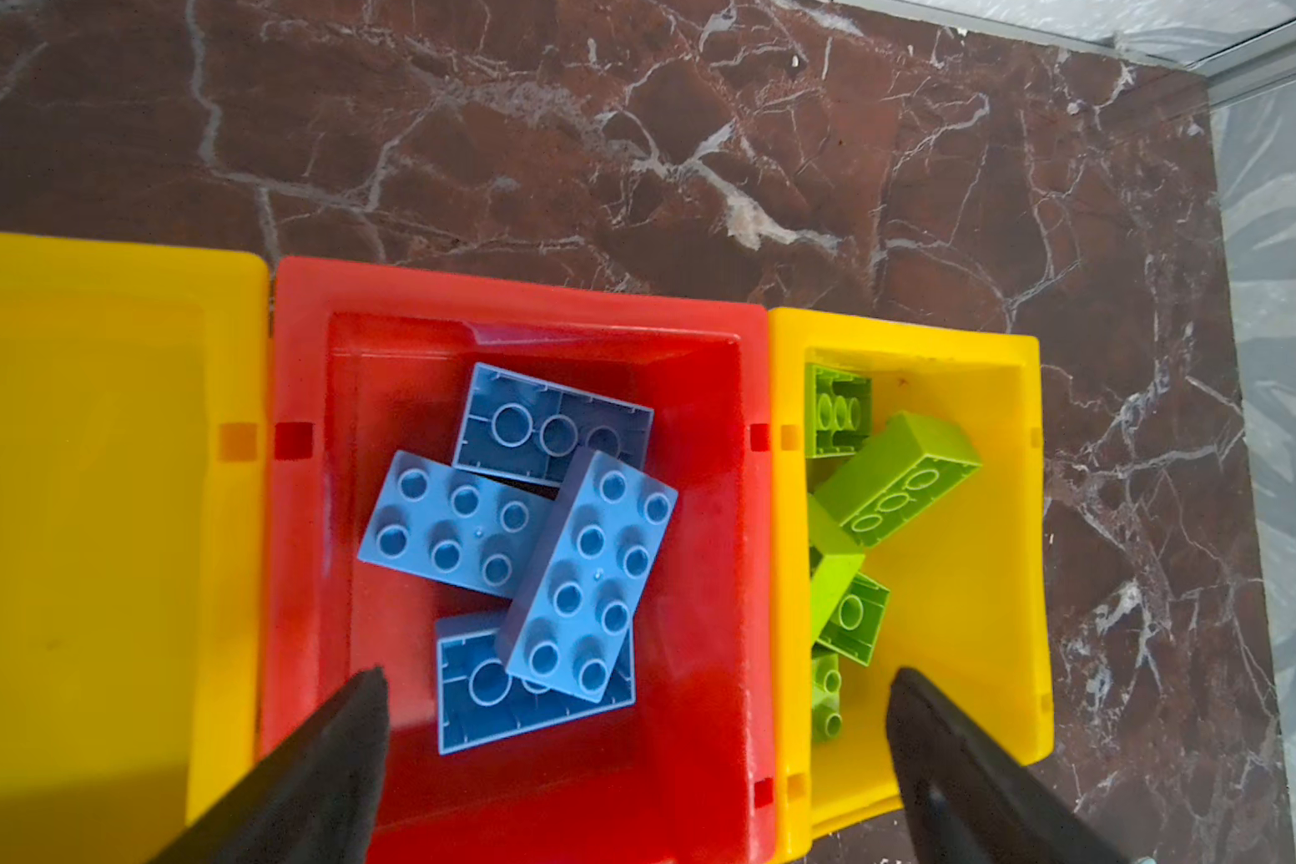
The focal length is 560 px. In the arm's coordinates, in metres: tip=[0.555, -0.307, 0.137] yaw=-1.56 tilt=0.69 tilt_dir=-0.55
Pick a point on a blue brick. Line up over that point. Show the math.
Blue brick: pixel (592, 560)
Spot straight below the gripper: (528, 598)
Offset right in the picture ≈ 0.019 m
Offset up in the picture ≈ 0.010 m
Picture right, in the arm's axes = (cos(yaw), sin(yaw)) = (cos(-1.56), sin(-1.56)) = (0.011, -1.000)
Picture up, in the arm's axes = (-sin(yaw), cos(yaw)) = (1.000, 0.011)
Move = offset right · picture right + offset up · picture up = 0.019 · (0.011, -1.000) + 0.010 · (1.000, 0.011) = (0.010, -0.019) m
New position = tip + move = (0.555, -0.307) + (0.010, -0.019) = (0.565, -0.326) m
Length of the move = √(0.010² + (-0.019)²) = 0.021 m
Already lined up (within 0.02 m)? 0.021 ≥ 0.02, so no
